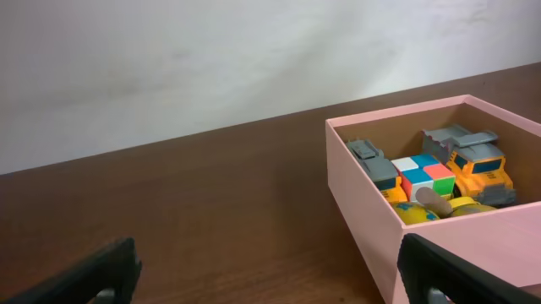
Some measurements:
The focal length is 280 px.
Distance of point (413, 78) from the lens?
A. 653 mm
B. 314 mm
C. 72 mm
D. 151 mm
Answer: A.
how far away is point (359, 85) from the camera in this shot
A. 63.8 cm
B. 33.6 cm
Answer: A.
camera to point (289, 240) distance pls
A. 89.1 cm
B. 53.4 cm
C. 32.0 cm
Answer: C.
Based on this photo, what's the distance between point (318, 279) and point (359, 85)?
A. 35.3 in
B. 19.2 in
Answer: B.
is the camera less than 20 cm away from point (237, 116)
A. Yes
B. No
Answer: B.
